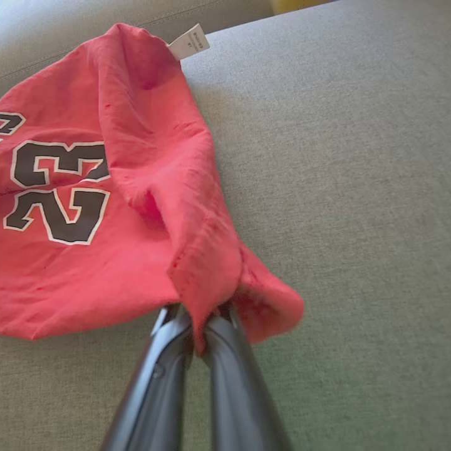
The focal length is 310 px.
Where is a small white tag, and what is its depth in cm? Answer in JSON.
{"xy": [191, 42], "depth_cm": 26.7}
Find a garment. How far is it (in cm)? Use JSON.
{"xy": [32, 235], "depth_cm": 21.0}
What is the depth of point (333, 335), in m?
0.148
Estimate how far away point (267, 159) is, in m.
0.207
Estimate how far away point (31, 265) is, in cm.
19.7
